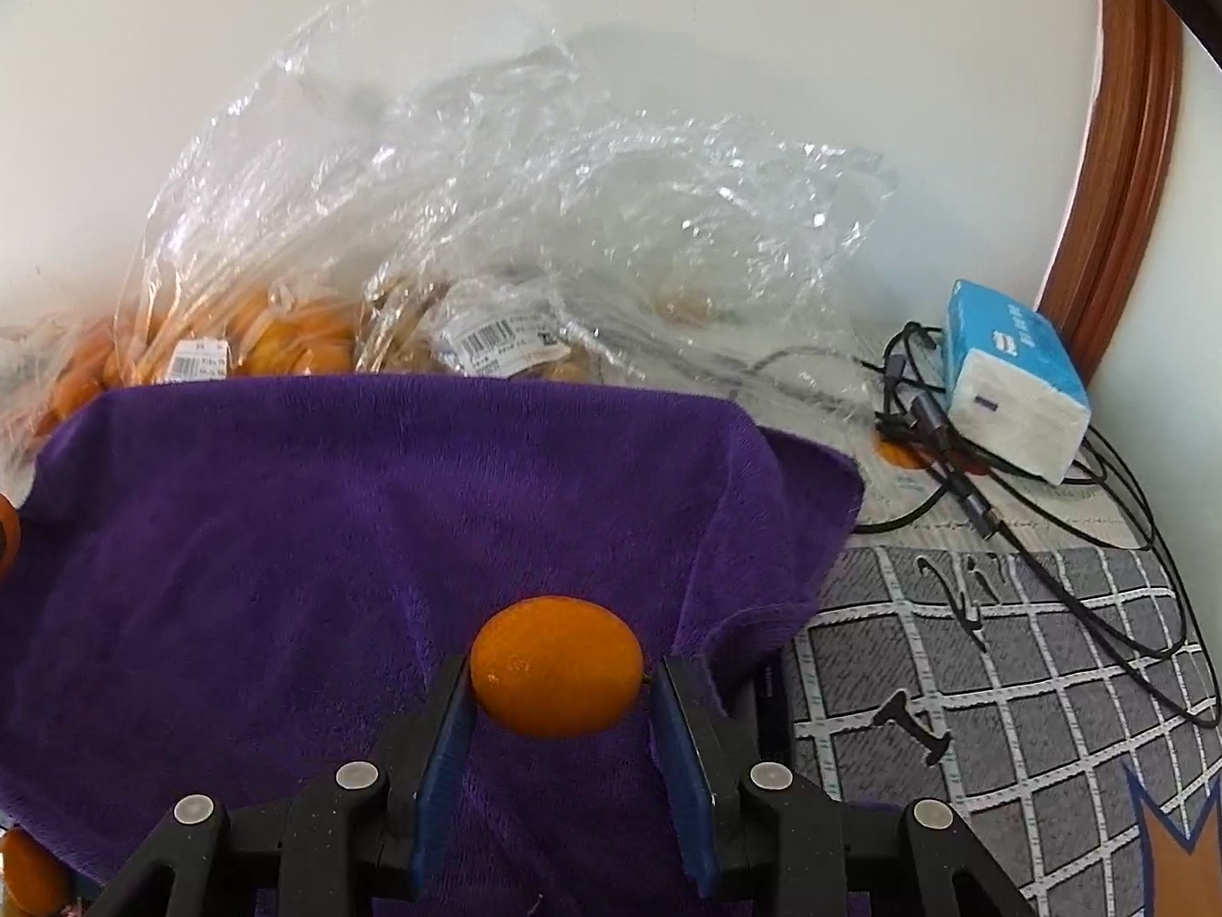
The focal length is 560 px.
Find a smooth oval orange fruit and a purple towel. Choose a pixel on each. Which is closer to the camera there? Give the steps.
Smooth oval orange fruit: at (555, 666), depth ~ 10.4 cm
Purple towel: at (249, 568), depth ~ 19.2 cm
Comparison: 10.4 < 19.2
Closer to the camera: smooth oval orange fruit
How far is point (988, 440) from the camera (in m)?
0.245
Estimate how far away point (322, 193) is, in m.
0.247
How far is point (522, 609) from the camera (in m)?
0.114
